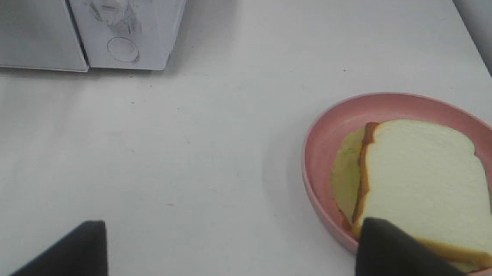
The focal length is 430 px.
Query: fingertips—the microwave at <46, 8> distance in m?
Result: 0.440 meters.
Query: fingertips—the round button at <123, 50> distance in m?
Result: 0.428 meters.
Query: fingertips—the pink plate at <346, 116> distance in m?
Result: 0.374 meters.
